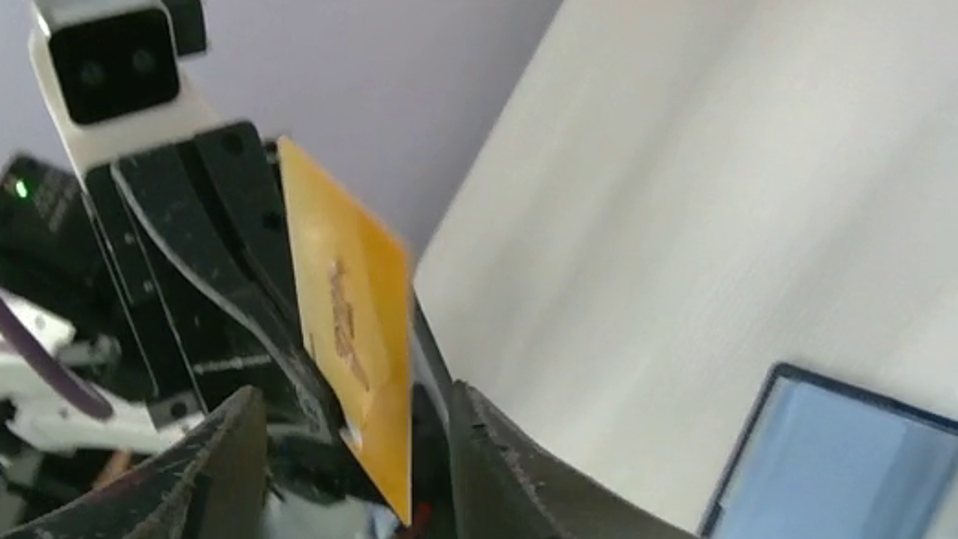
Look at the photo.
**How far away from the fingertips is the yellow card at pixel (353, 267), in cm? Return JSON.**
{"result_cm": 2.8}

